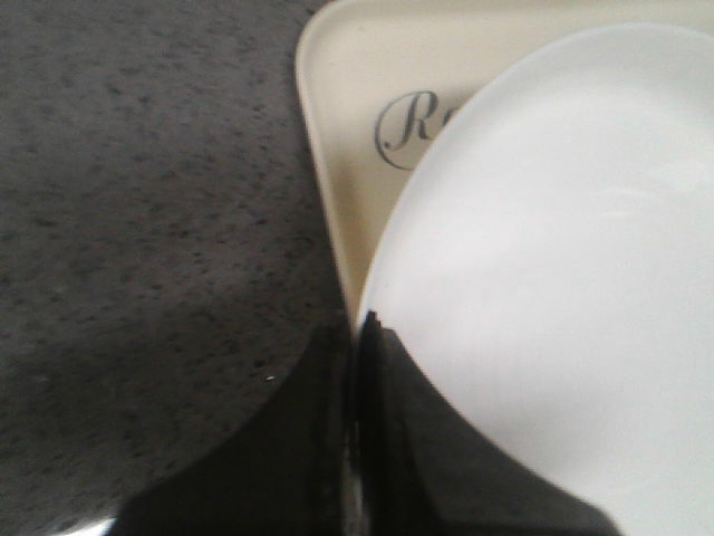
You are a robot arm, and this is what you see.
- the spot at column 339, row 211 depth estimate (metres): 0.20
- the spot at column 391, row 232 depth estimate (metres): 0.15
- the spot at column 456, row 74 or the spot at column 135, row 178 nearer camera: spot at column 135, row 178
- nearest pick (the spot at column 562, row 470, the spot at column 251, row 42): spot at column 562, row 470
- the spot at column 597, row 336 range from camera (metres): 0.18
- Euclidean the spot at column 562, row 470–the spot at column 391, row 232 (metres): 0.10
